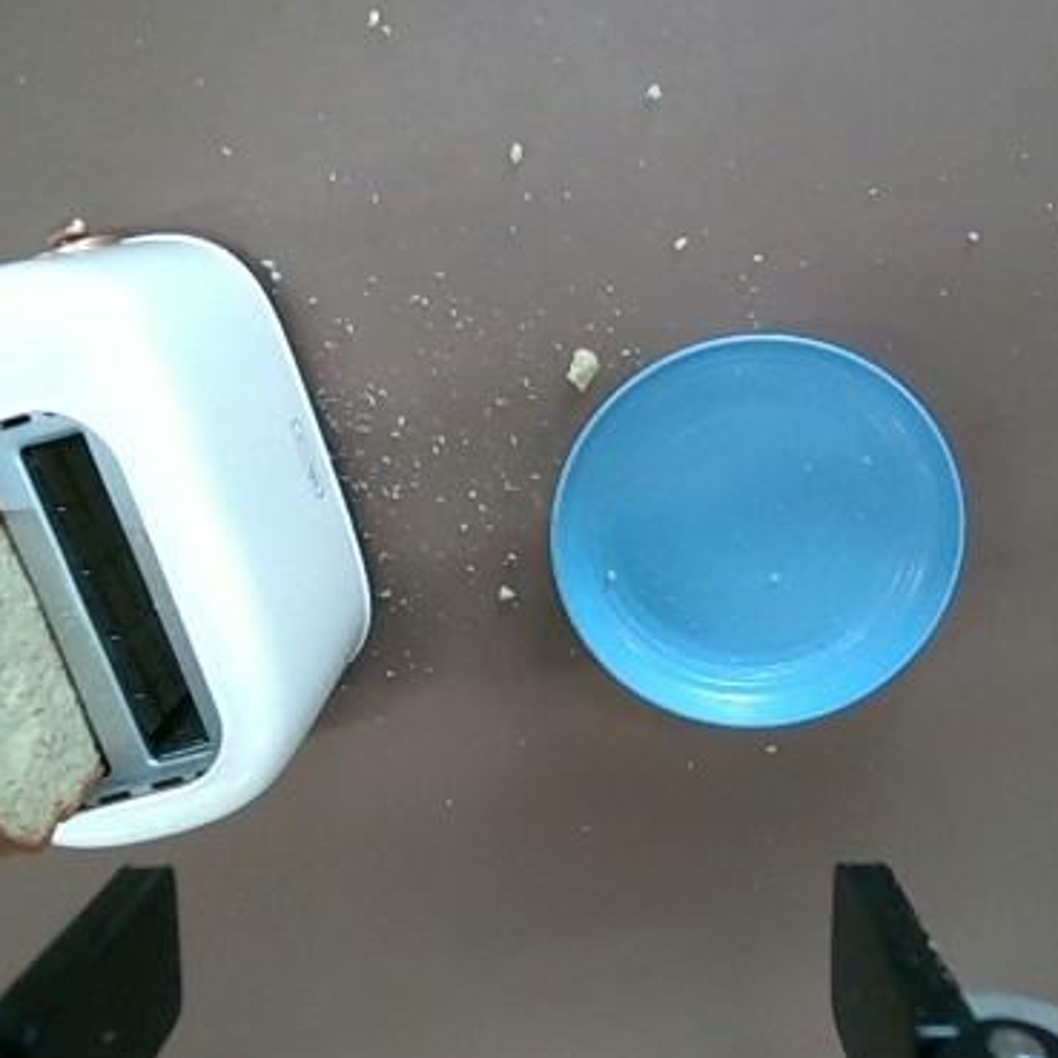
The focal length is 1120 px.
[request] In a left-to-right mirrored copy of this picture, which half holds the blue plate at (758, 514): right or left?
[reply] Left
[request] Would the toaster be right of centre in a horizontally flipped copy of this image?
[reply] Yes
